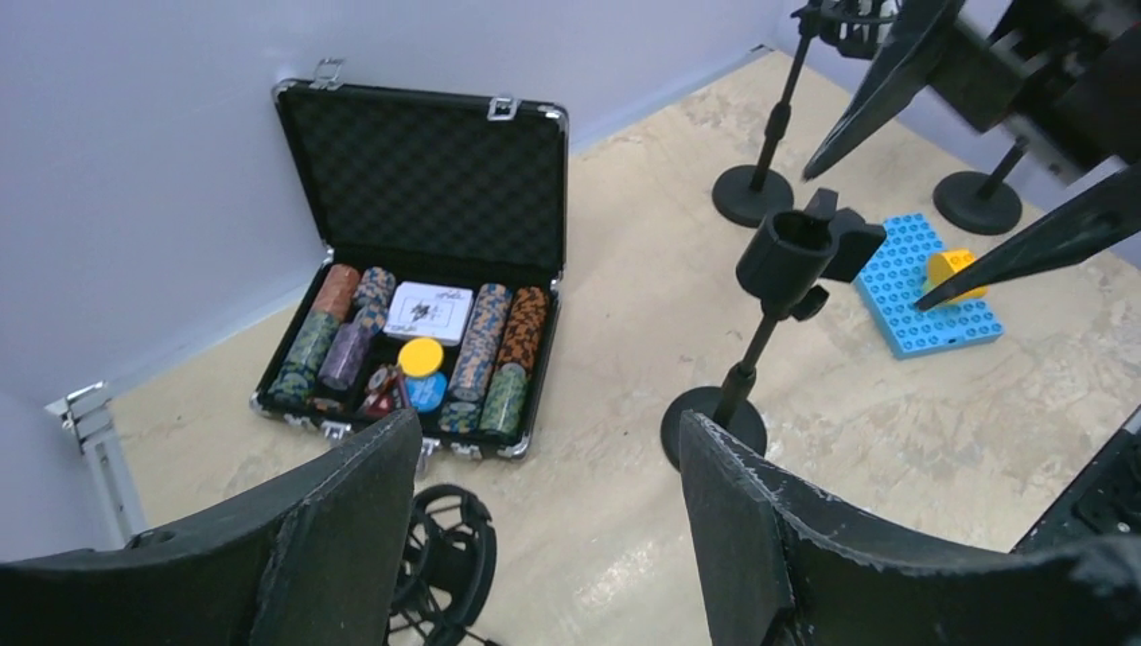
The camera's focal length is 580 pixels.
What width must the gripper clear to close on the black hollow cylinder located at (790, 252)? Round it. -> I'd estimate 4 cm.
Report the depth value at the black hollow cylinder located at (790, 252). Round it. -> 32 cm from the camera.
